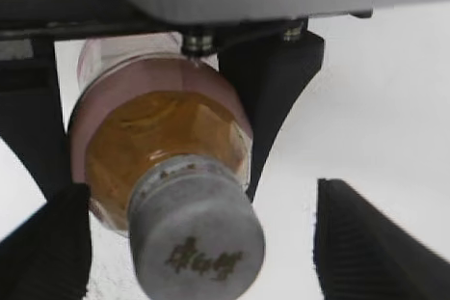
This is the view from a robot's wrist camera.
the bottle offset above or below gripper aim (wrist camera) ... up 0.02 m
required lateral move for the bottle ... left
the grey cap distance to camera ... 0.09 m
